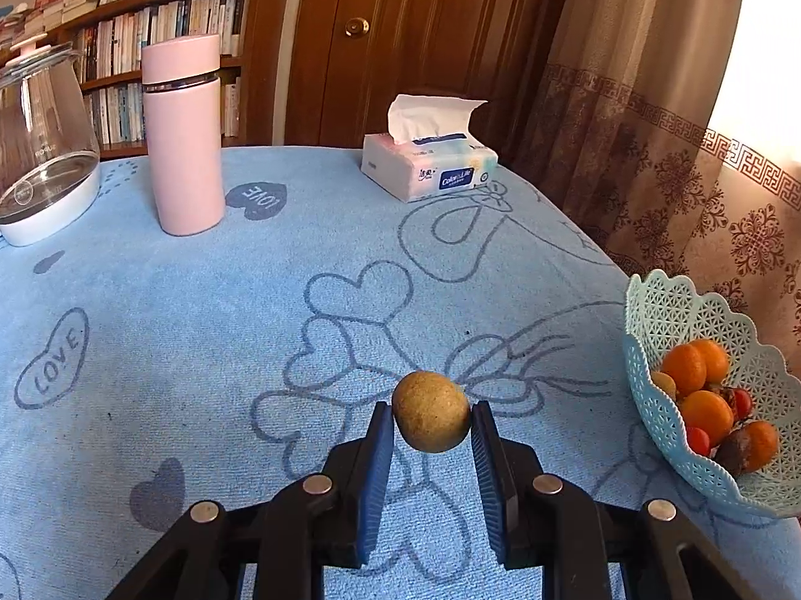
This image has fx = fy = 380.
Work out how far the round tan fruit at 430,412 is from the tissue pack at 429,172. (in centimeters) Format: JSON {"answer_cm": 29.7}
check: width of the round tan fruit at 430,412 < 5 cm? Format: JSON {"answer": true}
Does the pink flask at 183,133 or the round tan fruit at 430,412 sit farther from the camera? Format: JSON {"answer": "pink flask"}
